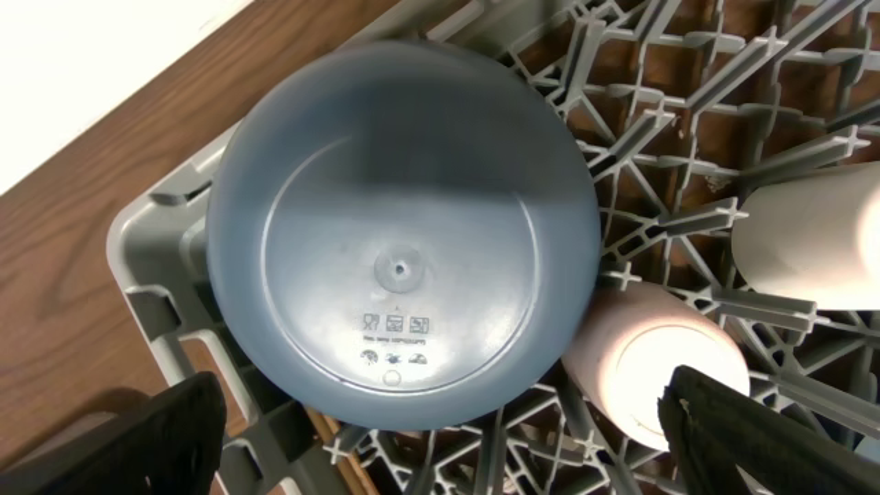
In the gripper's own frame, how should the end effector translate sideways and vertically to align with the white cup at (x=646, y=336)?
Right by 3.3 in, down by 1.4 in
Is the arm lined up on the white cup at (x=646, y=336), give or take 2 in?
No
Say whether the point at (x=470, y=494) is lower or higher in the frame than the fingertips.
Lower
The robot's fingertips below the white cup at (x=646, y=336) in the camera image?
Yes
